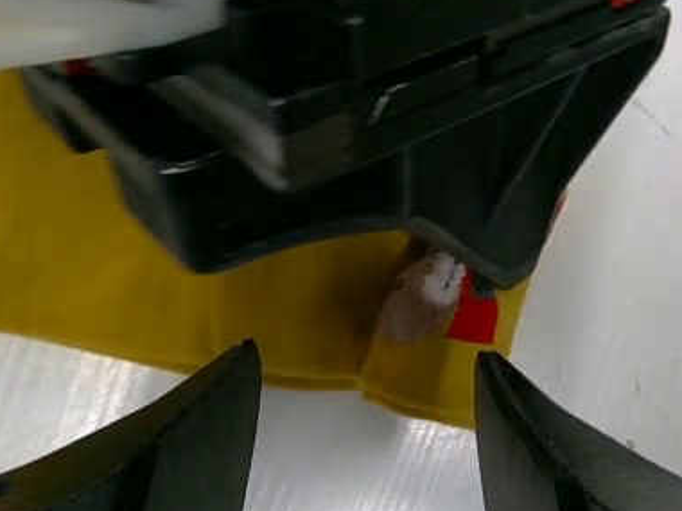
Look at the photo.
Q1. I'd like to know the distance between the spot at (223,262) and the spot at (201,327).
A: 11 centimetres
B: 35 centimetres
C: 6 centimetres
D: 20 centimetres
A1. A

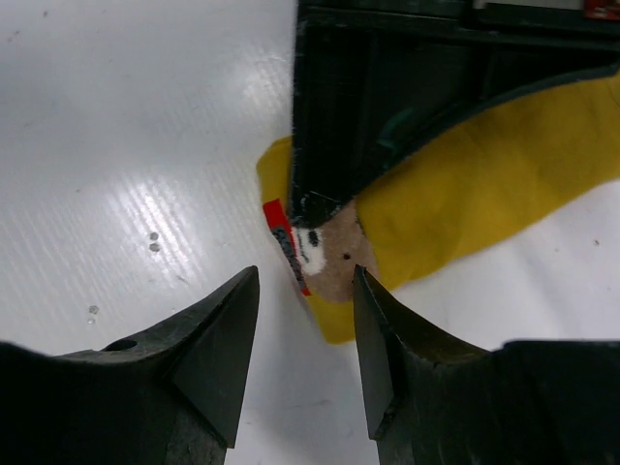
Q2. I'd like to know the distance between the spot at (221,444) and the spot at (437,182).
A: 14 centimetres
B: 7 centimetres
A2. A

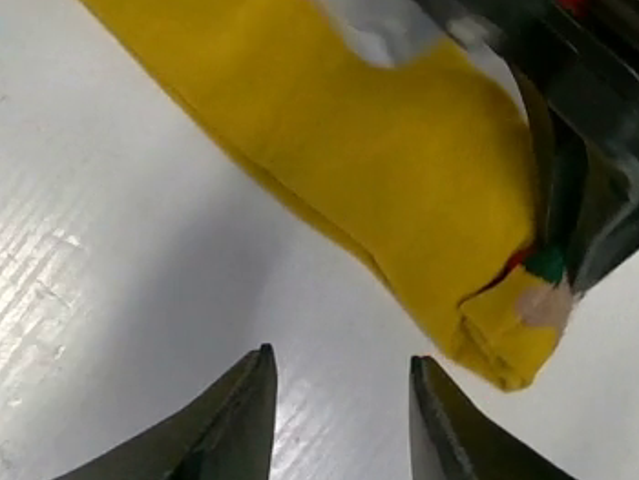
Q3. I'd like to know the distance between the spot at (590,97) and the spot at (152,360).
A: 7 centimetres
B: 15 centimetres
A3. B

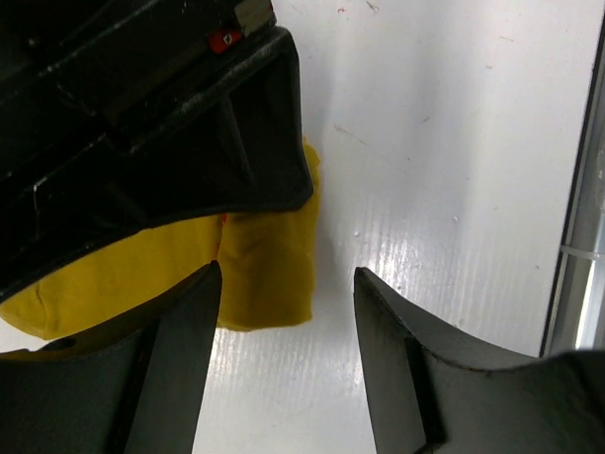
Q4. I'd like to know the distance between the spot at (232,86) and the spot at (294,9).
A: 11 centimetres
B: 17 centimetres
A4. A

